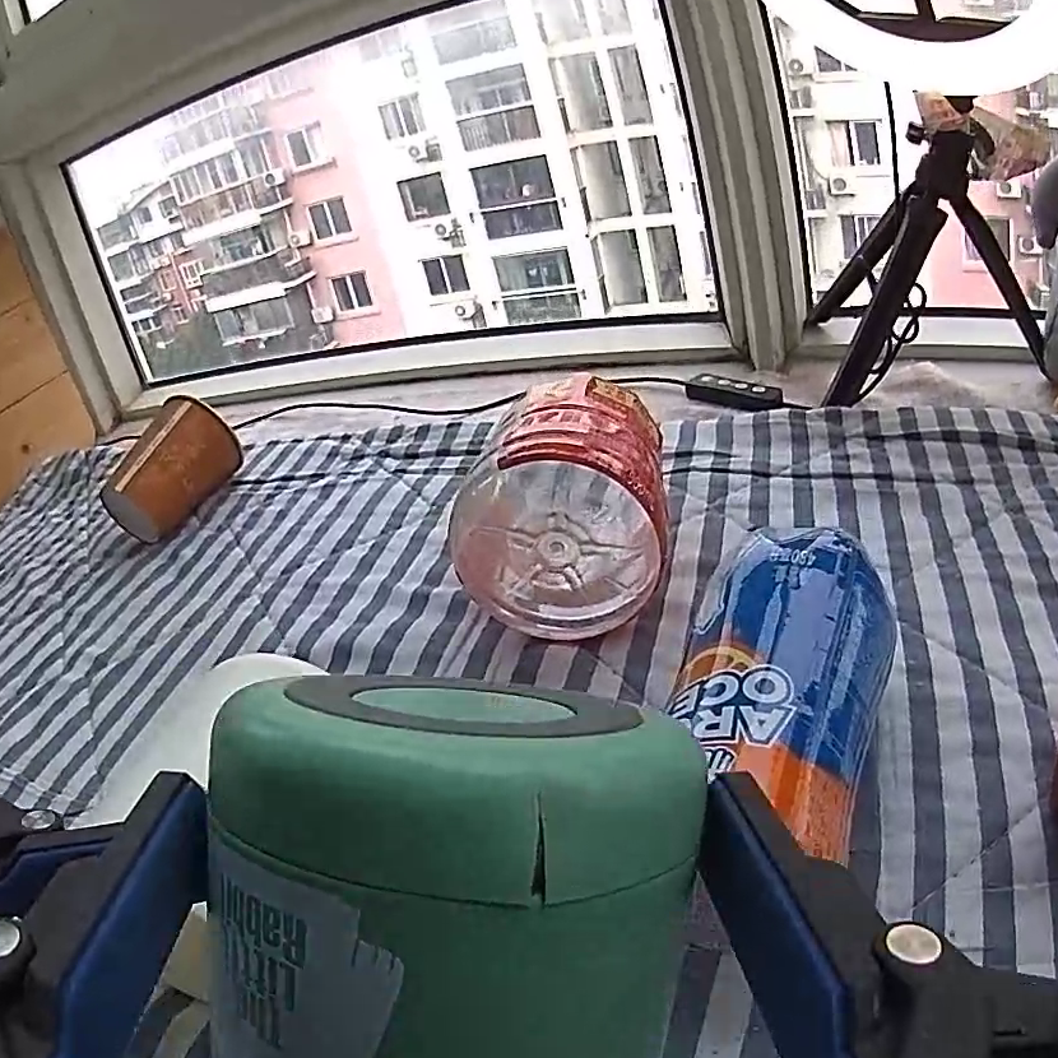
Give me a length estimate for the small brown paper cup located at x=172, y=467. 10.1 cm
What's nearer the camera in this picture, the blue-and-orange bottle located at x=803, y=696 or the green cup located at x=446, y=913? the green cup
Please tell me the depth of the small brown paper cup located at x=172, y=467 as seen from the camera. 49.0 cm
